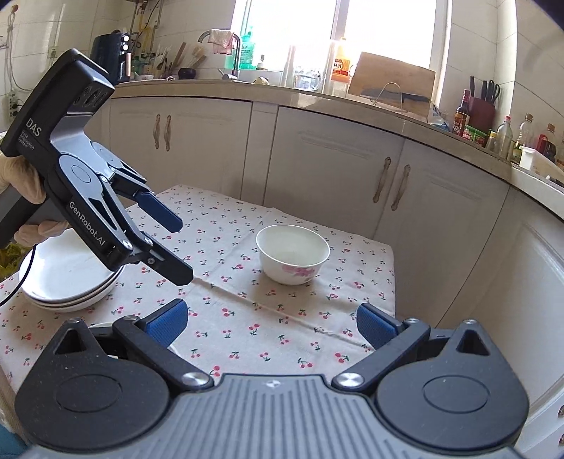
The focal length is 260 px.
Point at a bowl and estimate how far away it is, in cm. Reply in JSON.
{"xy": [294, 252], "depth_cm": 43.7}
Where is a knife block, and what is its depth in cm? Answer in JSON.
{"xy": [480, 117], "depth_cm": 74.8}
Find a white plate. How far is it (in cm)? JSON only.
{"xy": [65, 271], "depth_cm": 31.6}
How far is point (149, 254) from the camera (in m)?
0.158
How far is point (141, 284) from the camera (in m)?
0.340
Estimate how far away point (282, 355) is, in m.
0.279
